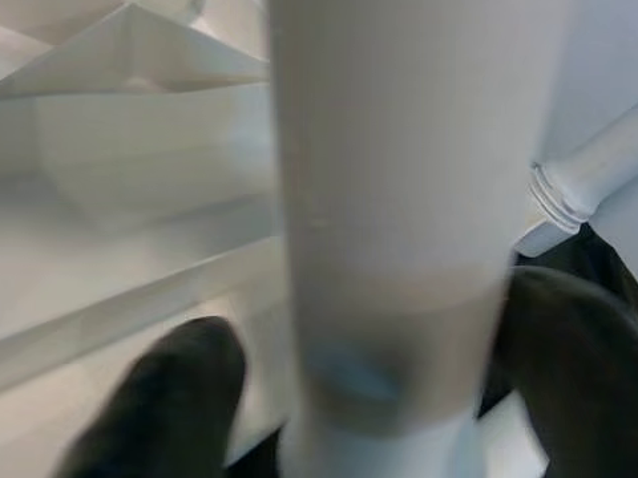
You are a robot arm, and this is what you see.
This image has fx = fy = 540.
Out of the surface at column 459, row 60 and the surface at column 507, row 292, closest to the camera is the surface at column 459, row 60.
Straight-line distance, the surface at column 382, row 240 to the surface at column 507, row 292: 1 inch.
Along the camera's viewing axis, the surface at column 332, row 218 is 3 inches out.
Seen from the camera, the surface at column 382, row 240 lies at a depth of 3 inches.
